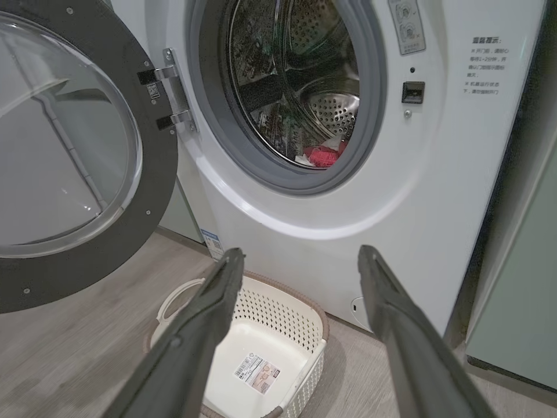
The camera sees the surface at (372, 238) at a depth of 41.3cm.
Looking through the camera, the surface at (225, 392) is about 52.2cm away.
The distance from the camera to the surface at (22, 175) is 41.0cm.
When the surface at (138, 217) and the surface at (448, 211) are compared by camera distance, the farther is the surface at (138, 217).
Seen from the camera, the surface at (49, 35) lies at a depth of 35.8cm.
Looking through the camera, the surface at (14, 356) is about 69.9cm away.
